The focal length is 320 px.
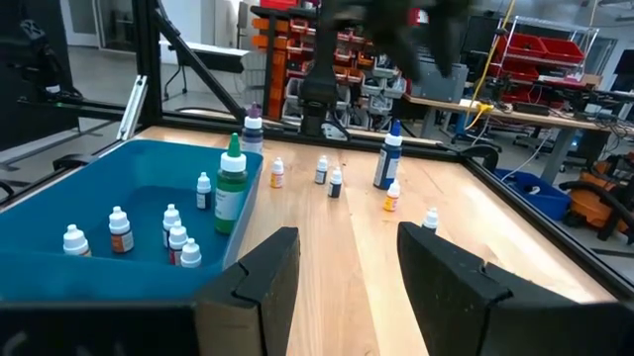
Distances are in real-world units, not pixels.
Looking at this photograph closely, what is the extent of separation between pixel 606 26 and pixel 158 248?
19.552 ft

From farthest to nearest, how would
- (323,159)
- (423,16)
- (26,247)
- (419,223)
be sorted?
(323,159) → (419,223) → (423,16) → (26,247)

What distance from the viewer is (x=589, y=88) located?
3065 mm

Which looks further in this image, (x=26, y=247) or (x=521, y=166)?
(x=521, y=166)

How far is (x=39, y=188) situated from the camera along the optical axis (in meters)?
0.413

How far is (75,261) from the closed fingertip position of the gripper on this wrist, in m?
0.220

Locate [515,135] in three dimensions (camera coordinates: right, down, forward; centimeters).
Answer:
(263.9, -59.1, 428.7)

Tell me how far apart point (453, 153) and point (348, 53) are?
5.594 ft

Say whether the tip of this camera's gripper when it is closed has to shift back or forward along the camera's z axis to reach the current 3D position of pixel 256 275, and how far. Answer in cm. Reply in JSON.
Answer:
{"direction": "back", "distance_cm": 4.2}

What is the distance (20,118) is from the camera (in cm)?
241.4

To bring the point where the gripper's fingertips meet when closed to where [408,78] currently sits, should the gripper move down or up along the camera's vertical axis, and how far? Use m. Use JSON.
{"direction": "up", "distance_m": 0.122}

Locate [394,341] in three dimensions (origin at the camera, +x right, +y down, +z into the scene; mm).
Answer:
(64, 138, 271)

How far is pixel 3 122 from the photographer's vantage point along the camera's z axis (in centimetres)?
230.2

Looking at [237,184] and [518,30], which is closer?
[237,184]

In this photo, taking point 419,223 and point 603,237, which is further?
point 603,237

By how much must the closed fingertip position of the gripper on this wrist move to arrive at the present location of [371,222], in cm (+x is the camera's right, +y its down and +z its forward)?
(6.3, 4.2, 34.1)

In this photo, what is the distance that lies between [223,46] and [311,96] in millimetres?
4604

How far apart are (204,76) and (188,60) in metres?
0.043

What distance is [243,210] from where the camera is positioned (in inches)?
12.38

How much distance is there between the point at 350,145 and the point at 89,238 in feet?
1.729

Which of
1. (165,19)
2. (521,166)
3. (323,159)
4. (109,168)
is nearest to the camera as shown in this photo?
(109,168)

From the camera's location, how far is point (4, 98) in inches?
89.31

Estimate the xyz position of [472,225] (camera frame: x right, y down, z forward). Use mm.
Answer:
(230, 69, 481)

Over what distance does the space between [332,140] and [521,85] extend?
3630mm

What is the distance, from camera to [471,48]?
355.5cm

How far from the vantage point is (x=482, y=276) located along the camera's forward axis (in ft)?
0.221

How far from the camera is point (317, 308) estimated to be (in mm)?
294
